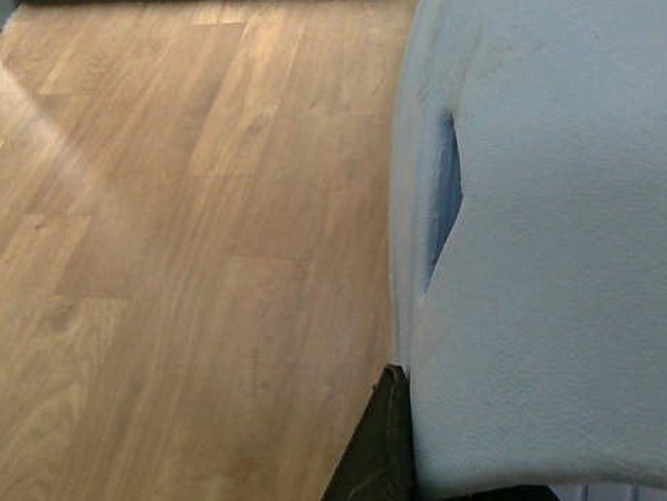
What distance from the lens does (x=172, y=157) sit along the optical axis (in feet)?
2.77

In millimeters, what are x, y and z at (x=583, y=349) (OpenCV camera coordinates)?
(29, 12, 64)

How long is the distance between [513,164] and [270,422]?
21.42 inches

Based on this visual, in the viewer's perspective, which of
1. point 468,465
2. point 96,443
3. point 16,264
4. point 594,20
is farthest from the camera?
point 16,264

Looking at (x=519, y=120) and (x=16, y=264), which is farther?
(x=16, y=264)

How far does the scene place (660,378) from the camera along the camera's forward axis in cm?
6.1

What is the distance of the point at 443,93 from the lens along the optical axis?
95mm

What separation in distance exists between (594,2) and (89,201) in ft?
2.75

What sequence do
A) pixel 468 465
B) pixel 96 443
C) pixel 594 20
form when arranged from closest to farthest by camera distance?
pixel 468 465 < pixel 594 20 < pixel 96 443

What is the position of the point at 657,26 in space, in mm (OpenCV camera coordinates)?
(50, -34, 84)

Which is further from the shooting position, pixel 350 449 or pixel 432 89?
pixel 432 89

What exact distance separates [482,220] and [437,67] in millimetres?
37

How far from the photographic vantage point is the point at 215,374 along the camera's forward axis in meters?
0.62

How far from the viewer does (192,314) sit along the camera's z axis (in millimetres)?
678

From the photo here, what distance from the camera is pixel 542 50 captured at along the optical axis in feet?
0.28

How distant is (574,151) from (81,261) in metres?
0.78

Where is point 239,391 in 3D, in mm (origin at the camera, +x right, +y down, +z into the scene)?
(-101, 152, 606)

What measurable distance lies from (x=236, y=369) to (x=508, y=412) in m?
0.58

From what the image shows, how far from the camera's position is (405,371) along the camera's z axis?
8.5 cm

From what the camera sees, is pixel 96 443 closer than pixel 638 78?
No

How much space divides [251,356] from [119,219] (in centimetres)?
31.0

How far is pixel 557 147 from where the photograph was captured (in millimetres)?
75

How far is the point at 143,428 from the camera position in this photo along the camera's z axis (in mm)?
605
